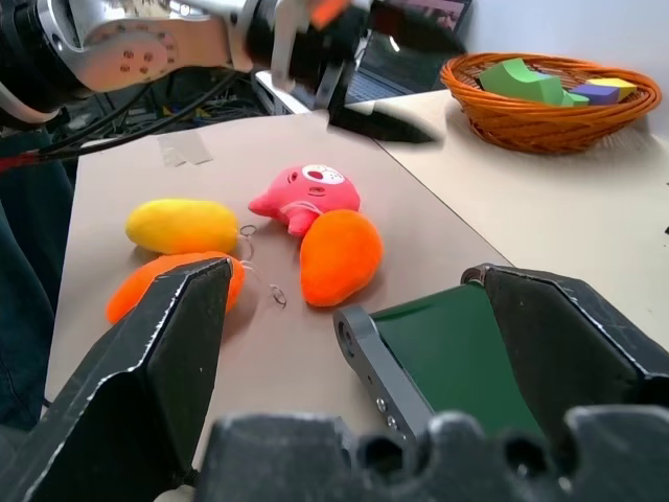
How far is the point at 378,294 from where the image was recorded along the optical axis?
0.339 metres

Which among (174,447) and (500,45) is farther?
(500,45)

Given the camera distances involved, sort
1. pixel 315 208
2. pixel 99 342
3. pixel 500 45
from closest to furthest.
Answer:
pixel 99 342 < pixel 315 208 < pixel 500 45

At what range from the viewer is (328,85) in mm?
275

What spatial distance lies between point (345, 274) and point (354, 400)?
9.4cm

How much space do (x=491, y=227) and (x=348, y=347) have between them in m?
0.244

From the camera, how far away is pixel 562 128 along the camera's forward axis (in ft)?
1.657

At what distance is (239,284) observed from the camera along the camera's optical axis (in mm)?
307

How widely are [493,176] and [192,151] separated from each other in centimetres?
39.0

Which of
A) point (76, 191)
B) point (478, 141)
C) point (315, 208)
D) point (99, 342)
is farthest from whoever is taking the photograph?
point (478, 141)

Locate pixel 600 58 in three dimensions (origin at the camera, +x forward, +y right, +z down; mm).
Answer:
(591, 388, -273)

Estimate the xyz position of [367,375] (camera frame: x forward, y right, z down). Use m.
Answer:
(0.232, 0.021, 0.071)

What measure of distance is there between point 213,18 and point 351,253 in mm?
191

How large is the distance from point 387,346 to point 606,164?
467mm

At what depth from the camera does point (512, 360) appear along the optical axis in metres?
0.090

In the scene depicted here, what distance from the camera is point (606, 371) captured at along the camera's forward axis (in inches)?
2.45

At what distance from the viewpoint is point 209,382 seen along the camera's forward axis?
0.082 metres

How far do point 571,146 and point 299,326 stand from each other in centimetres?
45.8

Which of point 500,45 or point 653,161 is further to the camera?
point 500,45

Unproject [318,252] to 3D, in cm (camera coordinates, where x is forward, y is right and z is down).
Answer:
(33.4, -0.9, 0.3)

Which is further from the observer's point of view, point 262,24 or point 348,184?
point 348,184

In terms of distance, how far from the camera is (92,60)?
10.32 inches

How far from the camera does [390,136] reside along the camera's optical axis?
1.046 feet
